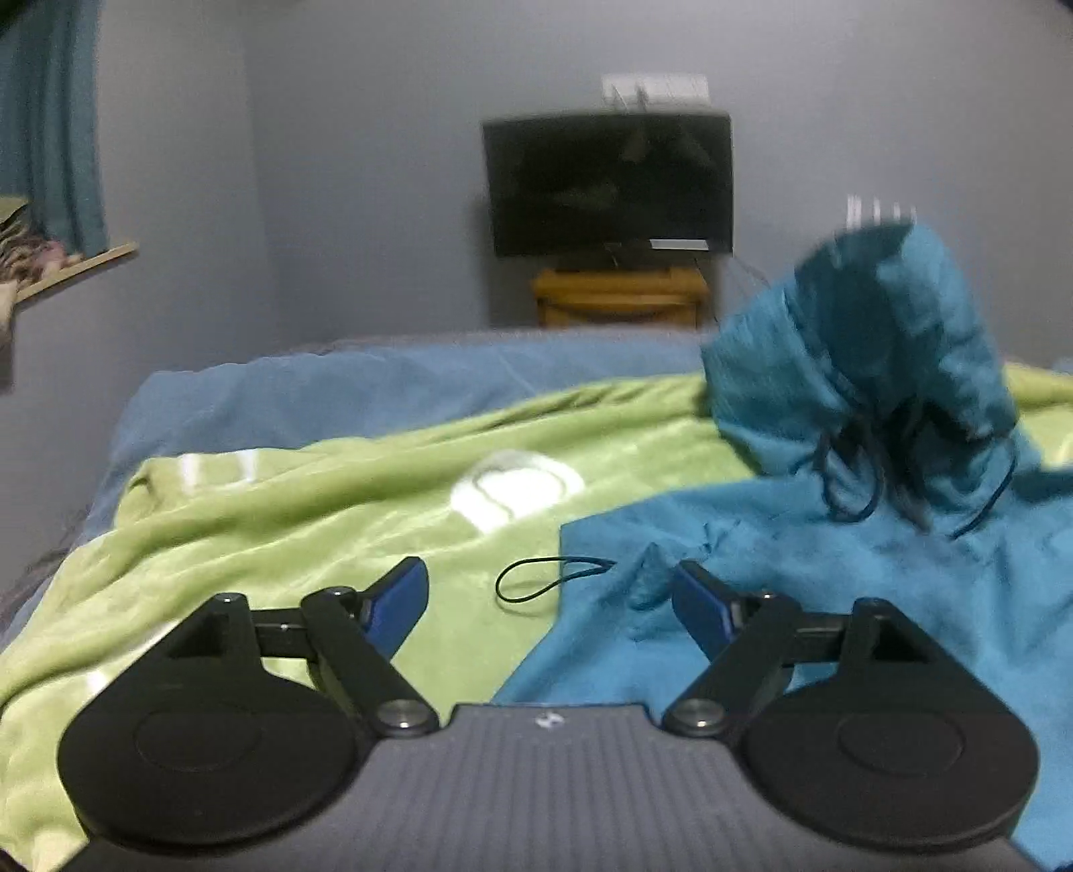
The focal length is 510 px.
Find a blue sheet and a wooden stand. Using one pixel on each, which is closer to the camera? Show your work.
Blue sheet: at (336, 390), depth ≈ 53.7 cm
Wooden stand: at (621, 296), depth ≈ 149.6 cm
Depths: 53.7 < 149.6
Closer to the camera: blue sheet
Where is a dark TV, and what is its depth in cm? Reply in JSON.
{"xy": [607, 185], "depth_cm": 148.5}
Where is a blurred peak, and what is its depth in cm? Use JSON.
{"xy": [872, 322], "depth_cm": 35.3}
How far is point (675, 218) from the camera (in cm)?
150.5
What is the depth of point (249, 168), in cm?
166.1
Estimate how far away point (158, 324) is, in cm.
134.9
